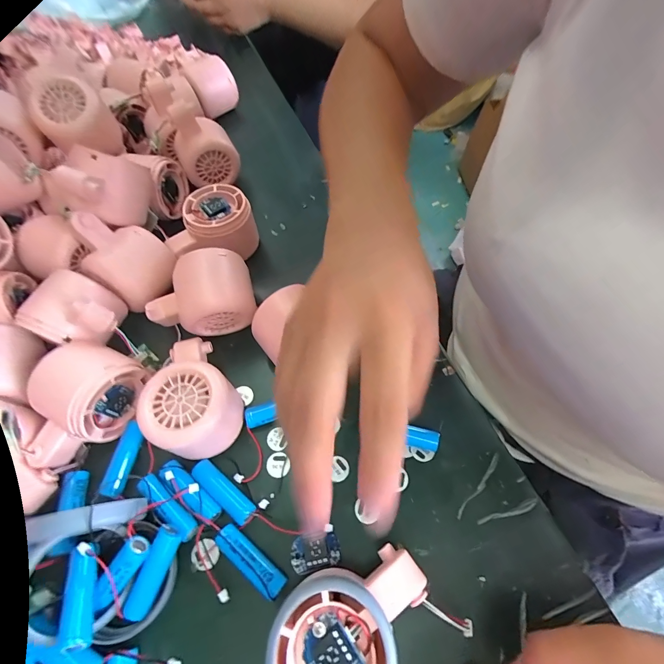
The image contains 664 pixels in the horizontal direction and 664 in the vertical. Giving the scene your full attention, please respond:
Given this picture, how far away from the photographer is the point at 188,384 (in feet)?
0.727

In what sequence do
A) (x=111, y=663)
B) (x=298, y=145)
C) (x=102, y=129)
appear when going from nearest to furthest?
(x=111, y=663) < (x=102, y=129) < (x=298, y=145)

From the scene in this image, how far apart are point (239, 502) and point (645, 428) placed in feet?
0.725

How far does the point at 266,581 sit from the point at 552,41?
1.060 ft

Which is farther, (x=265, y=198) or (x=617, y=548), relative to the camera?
(x=265, y=198)

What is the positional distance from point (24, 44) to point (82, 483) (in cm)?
56.8

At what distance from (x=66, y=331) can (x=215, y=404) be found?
127 millimetres

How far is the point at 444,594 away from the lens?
7.94 inches

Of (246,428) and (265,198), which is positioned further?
(265,198)

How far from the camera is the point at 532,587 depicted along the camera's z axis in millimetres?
201

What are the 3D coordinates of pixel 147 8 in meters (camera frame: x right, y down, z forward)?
(-0.371, -0.652, 0.689)

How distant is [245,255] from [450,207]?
0.618ft

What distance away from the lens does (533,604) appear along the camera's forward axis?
19.7 cm

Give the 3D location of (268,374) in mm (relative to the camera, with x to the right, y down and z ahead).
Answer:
(-52, 36, 284)

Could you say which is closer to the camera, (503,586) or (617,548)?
(503,586)

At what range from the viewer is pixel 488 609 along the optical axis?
198 mm

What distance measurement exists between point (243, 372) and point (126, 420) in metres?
0.089

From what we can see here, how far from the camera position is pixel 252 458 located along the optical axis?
0.245 meters

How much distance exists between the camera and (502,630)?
0.634 ft

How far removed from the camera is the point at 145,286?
0.926 ft

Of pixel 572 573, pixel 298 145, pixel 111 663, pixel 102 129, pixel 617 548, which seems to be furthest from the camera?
pixel 298 145

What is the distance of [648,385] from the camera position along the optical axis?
0.139 meters

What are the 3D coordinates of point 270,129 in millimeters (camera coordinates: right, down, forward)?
(-80, -262, 443)
